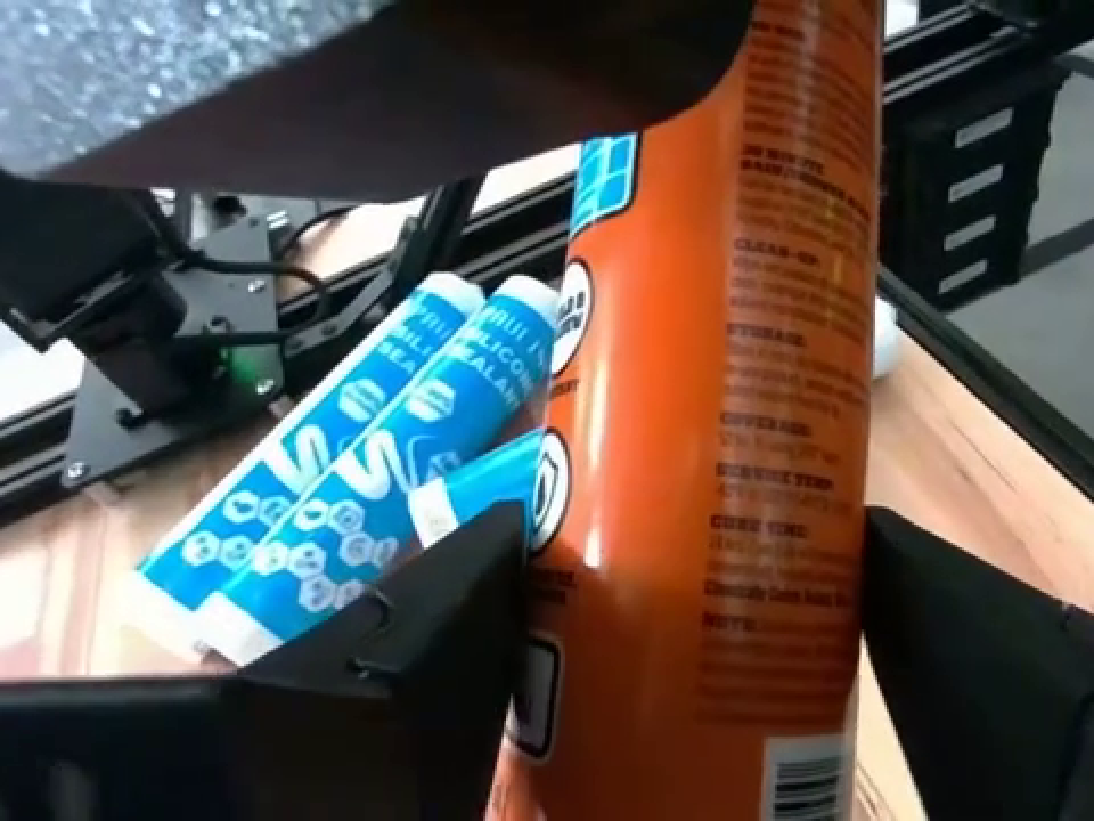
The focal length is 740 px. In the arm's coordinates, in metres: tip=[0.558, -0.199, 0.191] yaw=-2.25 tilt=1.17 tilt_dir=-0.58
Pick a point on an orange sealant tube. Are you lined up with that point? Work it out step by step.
Orange sealant tube: at (730, 388)
Going straight down, the gripper lands at: (711, 545)
Offset right in the picture ≈ 0.008 m
Offset up in the picture ≈ 0.000 m
Picture right, in the arm's axes = (cos(yaw), sin(yaw)) = (cos(-2.25), sin(-2.25)) = (-0.628, -0.778)
Picture up, in the arm's axes = (-sin(yaw), cos(yaw)) = (0.778, -0.628)
Move = offset right × picture right + offset up × picture up = 0.008 × (-0.628, -0.778) + 0.000 × (0.778, -0.628) = (-0.005, -0.006) m
Target = tip + move = (0.558, -0.199) + (-0.005, -0.006) = (0.553, -0.205) m
Distance to move = √((-0.005)² + (-0.006)²) = 0.008 m
Lined up (within 0.02 m)? 0.008 < 0.02, so yes
